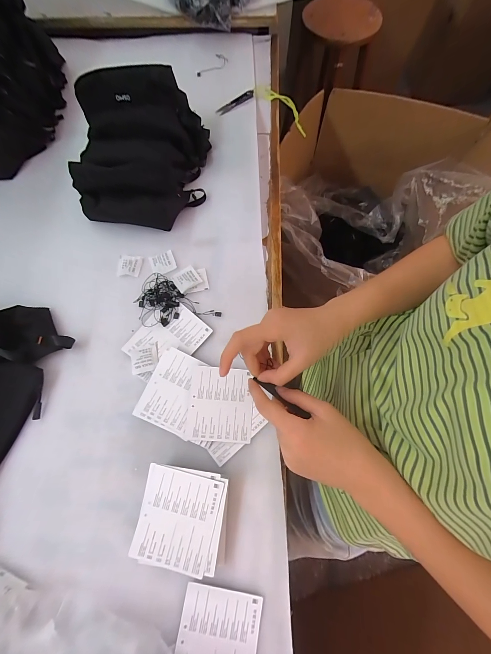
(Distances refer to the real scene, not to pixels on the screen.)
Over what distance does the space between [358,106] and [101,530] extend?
48.06 inches

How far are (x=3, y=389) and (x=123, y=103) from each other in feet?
1.62

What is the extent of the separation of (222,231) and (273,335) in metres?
0.30

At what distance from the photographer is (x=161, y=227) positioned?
1.578 ft

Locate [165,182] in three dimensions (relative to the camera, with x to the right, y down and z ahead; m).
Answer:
(-0.139, -0.251, 0.465)

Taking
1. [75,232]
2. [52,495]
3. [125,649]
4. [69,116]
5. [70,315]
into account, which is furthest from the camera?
[69,116]

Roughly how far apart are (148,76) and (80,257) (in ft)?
1.02

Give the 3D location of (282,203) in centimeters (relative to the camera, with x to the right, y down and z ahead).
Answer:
(9.8, -32.7, 70.9)

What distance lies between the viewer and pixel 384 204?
3.469 feet

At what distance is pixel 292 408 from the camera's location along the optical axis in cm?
29.2

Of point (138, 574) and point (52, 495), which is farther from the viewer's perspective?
point (52, 495)

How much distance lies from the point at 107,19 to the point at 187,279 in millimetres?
706

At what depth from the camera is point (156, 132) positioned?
0.45 meters

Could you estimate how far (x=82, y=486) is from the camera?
36.3 centimetres

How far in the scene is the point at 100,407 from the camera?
1.280 ft

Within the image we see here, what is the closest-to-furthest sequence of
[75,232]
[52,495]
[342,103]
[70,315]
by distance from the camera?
[52,495] < [70,315] < [75,232] < [342,103]

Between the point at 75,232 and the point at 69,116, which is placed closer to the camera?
the point at 75,232

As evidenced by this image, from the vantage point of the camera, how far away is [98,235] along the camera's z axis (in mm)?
480

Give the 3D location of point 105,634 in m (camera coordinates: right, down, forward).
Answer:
(-0.153, 0.336, 0.292)

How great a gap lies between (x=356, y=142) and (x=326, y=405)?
1.07 meters

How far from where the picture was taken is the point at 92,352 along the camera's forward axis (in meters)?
0.42

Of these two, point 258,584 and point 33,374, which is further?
point 33,374

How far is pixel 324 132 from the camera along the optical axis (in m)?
0.92
